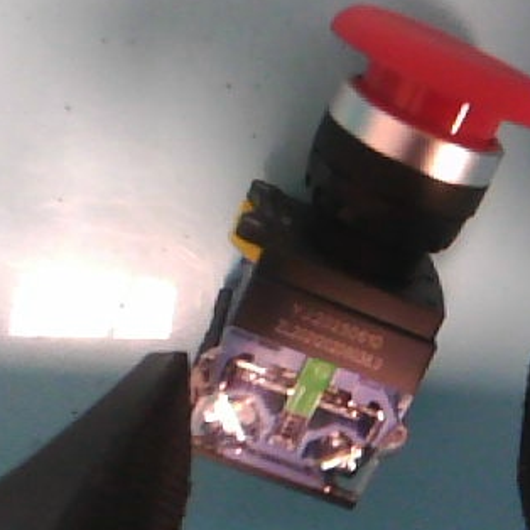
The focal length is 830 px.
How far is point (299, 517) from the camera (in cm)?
17.4
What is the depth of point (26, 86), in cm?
15.6
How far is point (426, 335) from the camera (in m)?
0.133
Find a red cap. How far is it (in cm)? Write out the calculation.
Position in the image: (426, 76)
Opposite edges: (332, 26), (507, 120)
Size in the image = √((507 − 332)² + (120 − 26)²) = 199 px
Actual size ≈ 3.1 cm
Depth = focal length × actual size ÷ size in the image = 830 × 3.1 ÷ 199 = 12.9 cm
